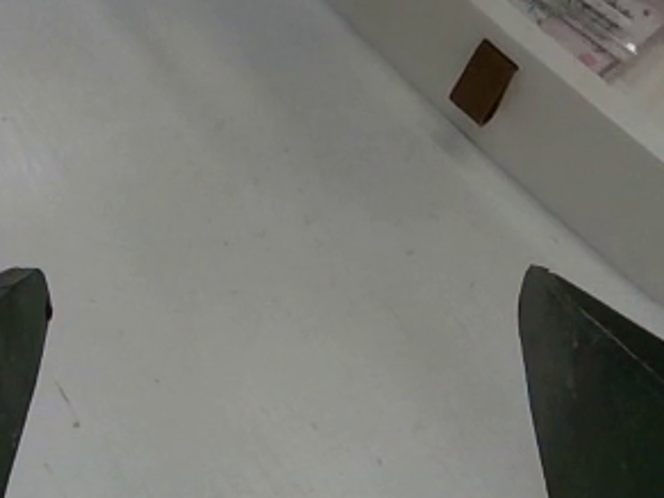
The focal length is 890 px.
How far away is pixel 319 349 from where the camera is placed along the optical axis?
0.375 m

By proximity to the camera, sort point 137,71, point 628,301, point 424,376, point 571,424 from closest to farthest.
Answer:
point 571,424 < point 424,376 < point 628,301 < point 137,71

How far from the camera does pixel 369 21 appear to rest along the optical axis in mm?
445

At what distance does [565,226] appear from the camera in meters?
0.416

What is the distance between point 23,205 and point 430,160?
18.8 cm

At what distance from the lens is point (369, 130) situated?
1.409 feet

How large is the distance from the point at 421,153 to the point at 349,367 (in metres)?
0.114

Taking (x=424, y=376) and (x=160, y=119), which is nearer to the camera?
(x=424, y=376)

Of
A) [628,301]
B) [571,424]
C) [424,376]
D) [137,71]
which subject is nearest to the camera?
[571,424]

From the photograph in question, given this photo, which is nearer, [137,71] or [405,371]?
[405,371]

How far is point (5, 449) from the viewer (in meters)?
0.135

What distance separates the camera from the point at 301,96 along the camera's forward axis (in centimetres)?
43.5

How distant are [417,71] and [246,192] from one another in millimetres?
106

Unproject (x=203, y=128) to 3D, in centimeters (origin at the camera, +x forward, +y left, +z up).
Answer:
(42.1, 6.1, 5.8)

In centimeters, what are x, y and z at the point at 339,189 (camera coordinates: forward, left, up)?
(41.2, -0.4, 2.8)

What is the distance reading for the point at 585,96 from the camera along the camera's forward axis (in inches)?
14.11

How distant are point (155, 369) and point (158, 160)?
10.2 centimetres

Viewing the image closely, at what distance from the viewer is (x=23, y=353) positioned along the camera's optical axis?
0.464ft

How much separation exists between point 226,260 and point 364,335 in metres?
0.068

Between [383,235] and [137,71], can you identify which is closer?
[383,235]

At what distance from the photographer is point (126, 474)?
0.343m

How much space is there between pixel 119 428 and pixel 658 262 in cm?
23.5

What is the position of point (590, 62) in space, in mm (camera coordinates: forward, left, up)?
(435, -127, 92)
